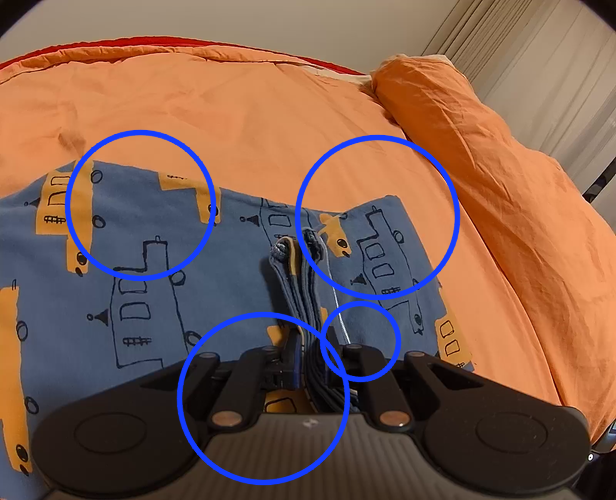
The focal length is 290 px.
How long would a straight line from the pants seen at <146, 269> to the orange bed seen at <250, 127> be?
8.4 inches.
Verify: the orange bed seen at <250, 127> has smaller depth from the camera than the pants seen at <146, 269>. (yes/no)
No.
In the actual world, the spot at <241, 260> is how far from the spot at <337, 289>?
2.6 inches.
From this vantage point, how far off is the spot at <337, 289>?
7.3 inches.
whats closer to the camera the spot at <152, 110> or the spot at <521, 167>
The spot at <152, 110>.
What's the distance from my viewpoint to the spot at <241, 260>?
7.2 inches.
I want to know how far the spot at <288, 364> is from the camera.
3.8 inches.
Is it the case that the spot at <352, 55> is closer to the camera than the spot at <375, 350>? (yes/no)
No.
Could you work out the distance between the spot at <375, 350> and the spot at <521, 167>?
17.3 inches.
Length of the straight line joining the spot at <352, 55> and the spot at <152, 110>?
72.6 inches.
